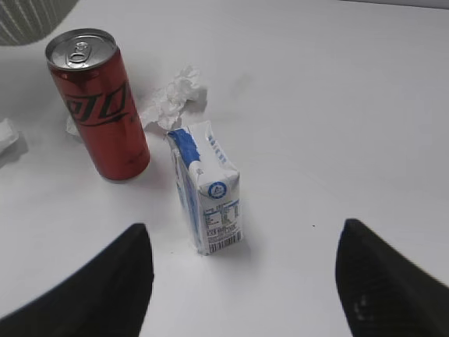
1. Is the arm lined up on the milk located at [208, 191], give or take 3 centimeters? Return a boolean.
false
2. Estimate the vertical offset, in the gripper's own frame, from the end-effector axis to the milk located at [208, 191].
It's 5.3 centimeters down in the gripper's frame.
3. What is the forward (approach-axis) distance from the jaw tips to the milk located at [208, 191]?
14.6 centimeters more.
